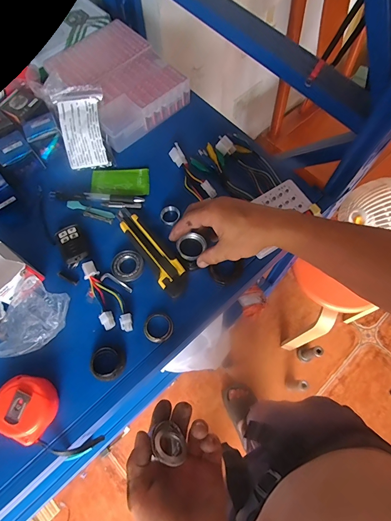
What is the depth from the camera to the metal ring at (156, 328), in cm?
41.7
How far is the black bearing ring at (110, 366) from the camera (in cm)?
39.6
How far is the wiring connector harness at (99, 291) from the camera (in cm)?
42.6
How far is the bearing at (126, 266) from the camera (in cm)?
44.6
